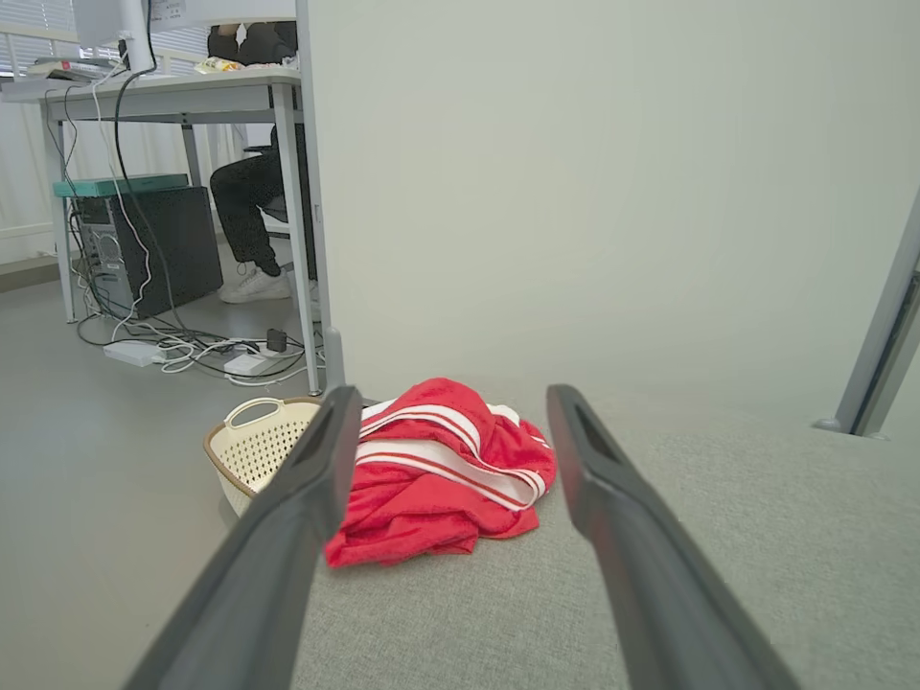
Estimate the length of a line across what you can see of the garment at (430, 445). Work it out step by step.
Actual size ≈ 13.2 cm
Opposite edges: (422, 383), (446, 553)
Apparent size = √((446 − 422)² + (553 − 383)²) = 172 px
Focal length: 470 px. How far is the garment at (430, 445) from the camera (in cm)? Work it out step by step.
Distance = focal length × actual size / apparent size = 470 × 13.2 / 172 = 36.1 cm
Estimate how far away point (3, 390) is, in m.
1.333
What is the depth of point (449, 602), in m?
0.280
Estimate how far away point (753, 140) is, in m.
0.660
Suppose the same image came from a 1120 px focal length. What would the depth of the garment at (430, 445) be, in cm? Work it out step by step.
Distance = focal length × actual size / apparent size = 1120 × 13.2 / 172 = 86.0 cm
